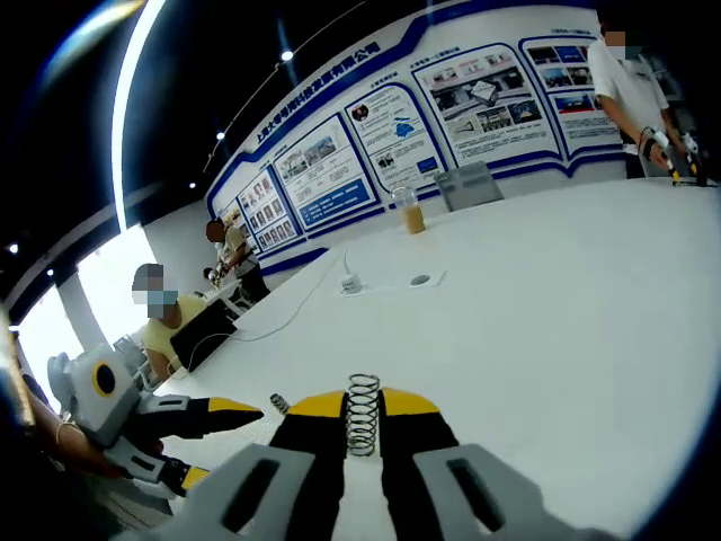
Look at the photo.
the spot at pixel (294, 264) distance from lens: 3.5 meters
farther of the spot at pixel (192, 258) and the spot at pixel (211, 401): the spot at pixel (192, 258)
the spot at pixel (344, 197) depth from viewpoint: 2.5 meters
the spot at pixel (184, 255) camera distance: 3.7 meters
